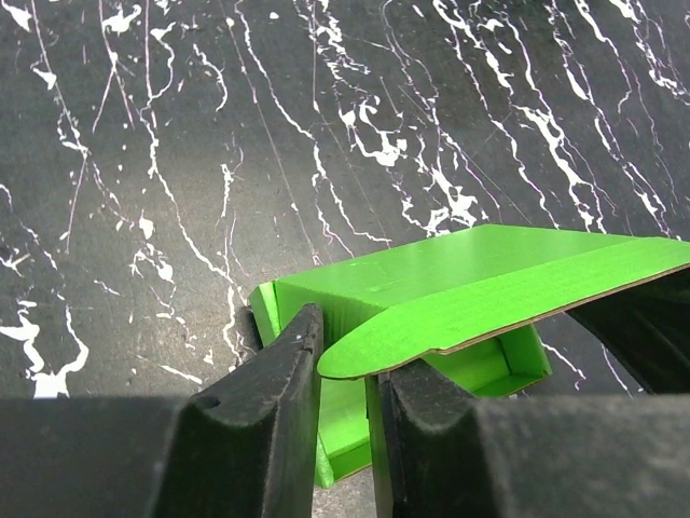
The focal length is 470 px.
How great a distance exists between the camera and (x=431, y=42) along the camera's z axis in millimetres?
305

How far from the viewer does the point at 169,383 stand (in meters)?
0.190

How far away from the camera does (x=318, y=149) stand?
24.9 centimetres

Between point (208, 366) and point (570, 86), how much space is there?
1.042ft

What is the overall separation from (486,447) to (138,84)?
24.3 centimetres

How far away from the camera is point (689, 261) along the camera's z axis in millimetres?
157

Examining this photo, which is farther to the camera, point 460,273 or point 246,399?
point 460,273

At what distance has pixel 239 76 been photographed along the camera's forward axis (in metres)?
0.247

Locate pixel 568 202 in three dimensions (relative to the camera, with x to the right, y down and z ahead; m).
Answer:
(0.147, -0.037, 0.303)

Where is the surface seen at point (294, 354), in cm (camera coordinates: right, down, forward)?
(-1.1, 2.1, 10.3)

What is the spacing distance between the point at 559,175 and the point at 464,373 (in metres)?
0.160

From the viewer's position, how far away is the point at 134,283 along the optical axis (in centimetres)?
19.8

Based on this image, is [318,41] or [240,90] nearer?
[240,90]

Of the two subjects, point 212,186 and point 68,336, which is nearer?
point 68,336

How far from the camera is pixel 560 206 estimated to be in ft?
0.980

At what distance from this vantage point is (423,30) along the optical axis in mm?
305

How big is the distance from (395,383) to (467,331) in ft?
0.115

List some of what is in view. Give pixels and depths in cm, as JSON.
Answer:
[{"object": "box", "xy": [463, 271], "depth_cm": 14.9}]
